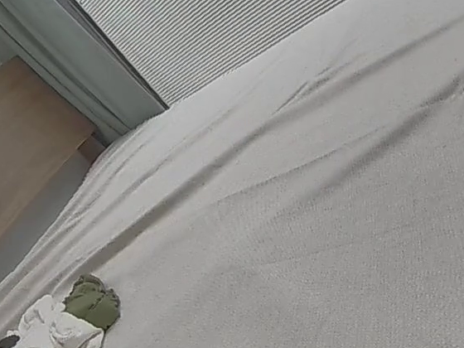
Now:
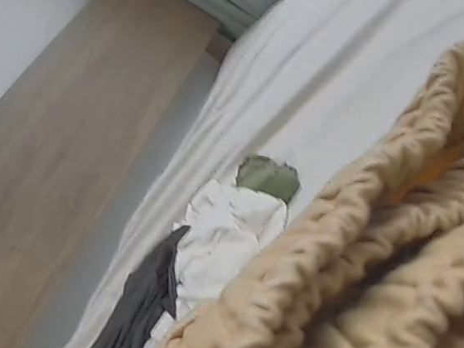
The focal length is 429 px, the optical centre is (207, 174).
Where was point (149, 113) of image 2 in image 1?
[10, 207]
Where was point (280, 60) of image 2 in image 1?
[135, 181]
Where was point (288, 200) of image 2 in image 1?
[106, 329]
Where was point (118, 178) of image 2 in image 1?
out of view
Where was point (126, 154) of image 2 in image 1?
out of view
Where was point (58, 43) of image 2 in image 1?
out of view
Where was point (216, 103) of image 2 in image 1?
[75, 208]
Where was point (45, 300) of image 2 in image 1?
out of view
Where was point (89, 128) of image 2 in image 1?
out of view
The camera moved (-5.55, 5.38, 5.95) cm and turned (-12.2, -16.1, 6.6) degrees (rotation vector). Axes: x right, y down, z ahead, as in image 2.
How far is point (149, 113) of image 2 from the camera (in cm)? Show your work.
Same point in image 1: (10, 207)
Lens distortion: too large to triangulate
Depth by eye ≈ 122.9 cm
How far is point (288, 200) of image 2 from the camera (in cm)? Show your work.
Same point in image 1: (106, 329)
Lens distortion: too large to triangulate
Depth by eye ≈ 51.4 cm
